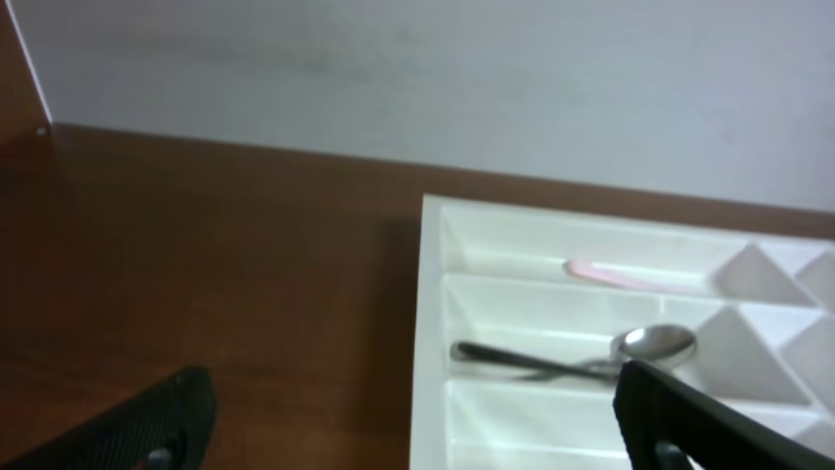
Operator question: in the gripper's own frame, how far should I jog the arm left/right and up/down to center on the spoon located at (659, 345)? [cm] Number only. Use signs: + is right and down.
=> [+20.0, +16.4]
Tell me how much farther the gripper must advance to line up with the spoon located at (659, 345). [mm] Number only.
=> 205
